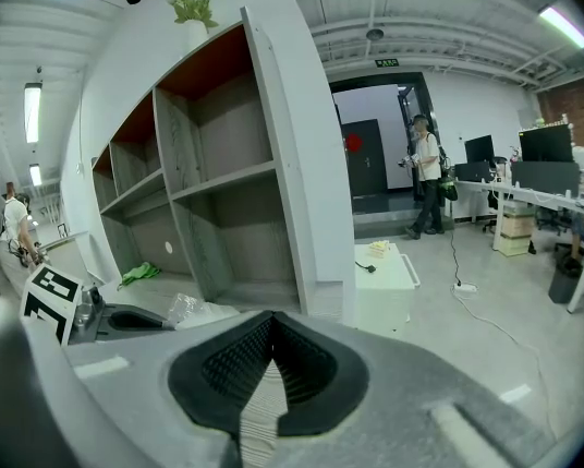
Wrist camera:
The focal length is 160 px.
Prompt: Find the low white cabinet and give the pixel. Not visible? Then just say 'n/a'.
Response: (388, 271)

